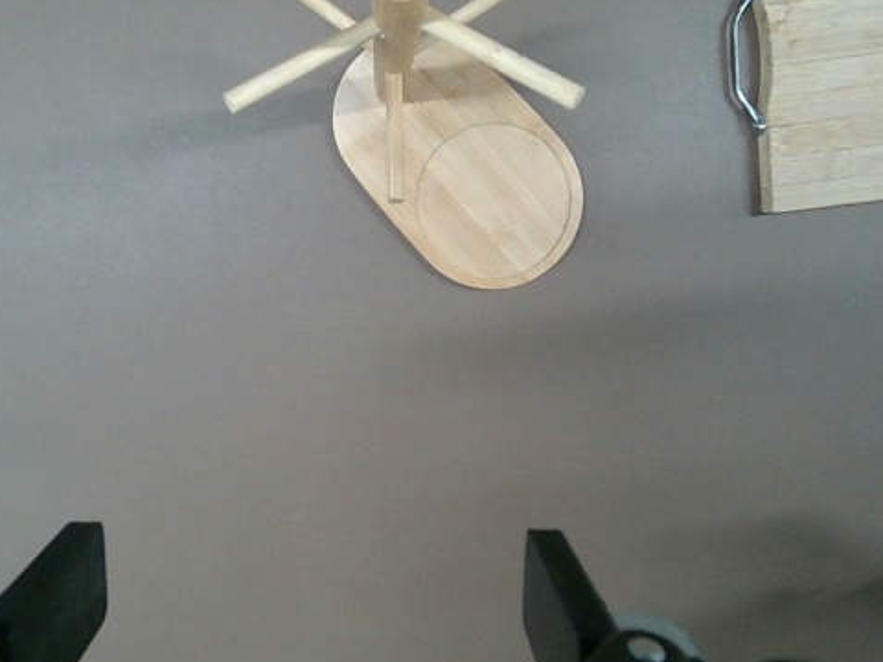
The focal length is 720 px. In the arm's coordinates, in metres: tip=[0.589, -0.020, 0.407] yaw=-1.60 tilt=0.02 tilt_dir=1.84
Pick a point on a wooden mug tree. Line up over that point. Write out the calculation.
Wooden mug tree: pixel (457, 127)
Where the gripper would land: (359, 329)
Error right in the image ≈ 0.078 m
Error up in the image ≈ 0.156 m
Image right, in the arm's axes = (cos(yaw), sin(yaw)) = (cos(-1.60), sin(-1.60)) = (-0.029, -1.000)
Image up, in the arm's axes = (-sin(yaw), cos(yaw)) = (1.000, -0.029)
Move = error right × image right + error up × image up = 0.078 × (-0.029, -1.000) + 0.156 × (1.000, -0.029) = (0.154, -0.083) m
Target = tip + move = (0.589, -0.020) + (0.154, -0.083) = (0.743, -0.103) m
Distance to move = √(0.154² + (-0.083)²) = 0.175 m
Lined up already (within 0.02 m)? 0.175 ≥ 0.02, so no
